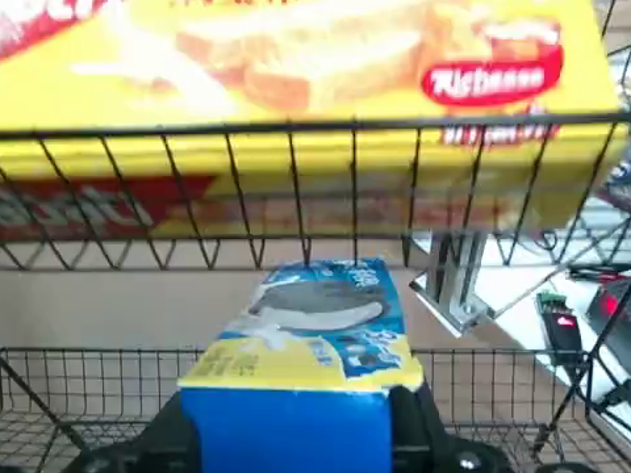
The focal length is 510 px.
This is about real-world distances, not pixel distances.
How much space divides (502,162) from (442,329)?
454 millimetres

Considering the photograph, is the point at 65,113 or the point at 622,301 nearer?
the point at 65,113

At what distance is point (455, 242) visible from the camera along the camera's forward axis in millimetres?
470

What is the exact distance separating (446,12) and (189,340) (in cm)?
48.5

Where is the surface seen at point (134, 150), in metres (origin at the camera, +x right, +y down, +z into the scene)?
(-0.038, -0.018, 0.110)

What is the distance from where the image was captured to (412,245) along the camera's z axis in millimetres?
624

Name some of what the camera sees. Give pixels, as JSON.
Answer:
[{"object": "black wire snack shelf", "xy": [57, 407]}]

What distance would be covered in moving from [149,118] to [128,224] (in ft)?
0.101

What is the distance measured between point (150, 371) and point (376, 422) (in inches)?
18.17

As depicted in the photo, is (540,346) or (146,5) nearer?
(146,5)

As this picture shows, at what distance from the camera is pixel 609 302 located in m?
0.493

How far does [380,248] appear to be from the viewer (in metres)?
0.622

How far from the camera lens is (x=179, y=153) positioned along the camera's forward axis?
108 mm

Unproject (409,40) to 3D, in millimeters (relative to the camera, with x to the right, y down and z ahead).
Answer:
(22, -46, 118)

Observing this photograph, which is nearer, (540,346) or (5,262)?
(540,346)

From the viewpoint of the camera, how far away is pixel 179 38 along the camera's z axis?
124 millimetres

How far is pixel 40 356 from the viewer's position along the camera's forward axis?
54.1 cm

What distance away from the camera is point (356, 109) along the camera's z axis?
0.112 meters
